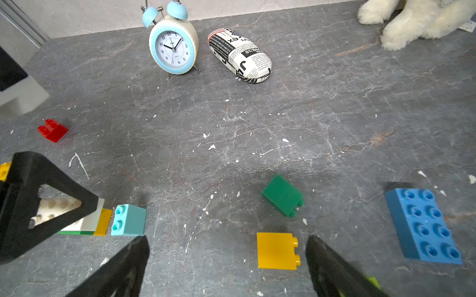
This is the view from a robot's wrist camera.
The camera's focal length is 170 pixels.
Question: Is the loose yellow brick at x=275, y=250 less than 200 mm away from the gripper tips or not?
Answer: Yes.

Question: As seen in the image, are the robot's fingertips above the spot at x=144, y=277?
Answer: Yes.

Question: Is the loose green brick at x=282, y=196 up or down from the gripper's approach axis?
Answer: Down.

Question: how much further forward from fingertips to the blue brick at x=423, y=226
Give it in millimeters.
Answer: ~52 mm.

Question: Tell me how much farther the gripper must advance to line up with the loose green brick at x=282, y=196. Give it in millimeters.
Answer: ~93 mm.

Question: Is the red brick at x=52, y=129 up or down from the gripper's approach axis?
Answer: Down.

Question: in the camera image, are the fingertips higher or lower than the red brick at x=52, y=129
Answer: Lower.

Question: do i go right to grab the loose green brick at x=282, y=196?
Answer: Yes.

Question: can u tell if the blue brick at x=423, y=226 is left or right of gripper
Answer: Right.

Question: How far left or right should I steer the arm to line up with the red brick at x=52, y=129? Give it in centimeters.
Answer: 32.9 cm left.

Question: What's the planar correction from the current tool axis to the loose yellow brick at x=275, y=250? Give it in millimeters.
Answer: 49 mm right; 82 mm down.

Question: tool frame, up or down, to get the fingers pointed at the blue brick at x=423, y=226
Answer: Down.

